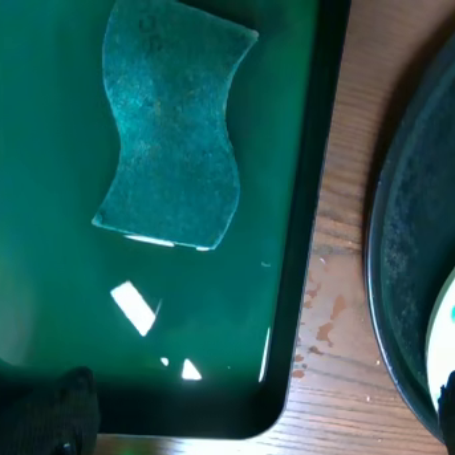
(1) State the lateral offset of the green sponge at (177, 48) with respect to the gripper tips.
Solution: Close to 4.5 cm left.
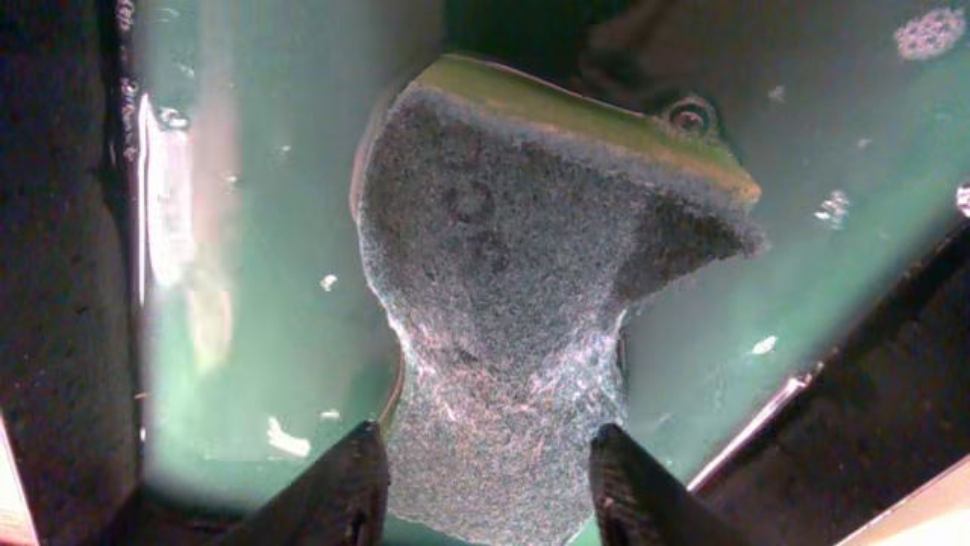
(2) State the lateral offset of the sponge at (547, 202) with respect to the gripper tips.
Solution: Close to 1.0 cm right.
